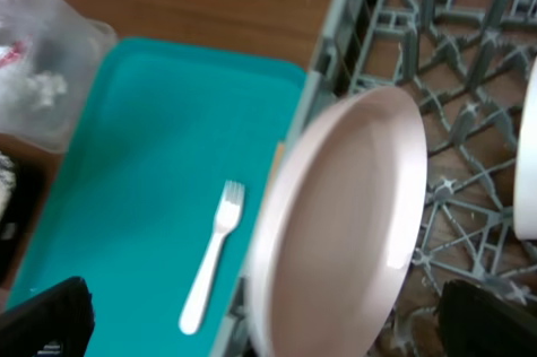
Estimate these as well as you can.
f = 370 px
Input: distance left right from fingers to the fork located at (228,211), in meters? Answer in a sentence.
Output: The left/right displacement of the fork located at (228,211) relative to the tool tip is 0.039 m left.
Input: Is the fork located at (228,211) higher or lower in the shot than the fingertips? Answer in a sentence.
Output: In the shot, the fork located at (228,211) appears higher than the fingertips.
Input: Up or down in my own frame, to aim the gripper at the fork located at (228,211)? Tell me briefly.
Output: It's down.
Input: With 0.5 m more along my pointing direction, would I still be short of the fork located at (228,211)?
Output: No.
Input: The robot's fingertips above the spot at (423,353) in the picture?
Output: Yes.
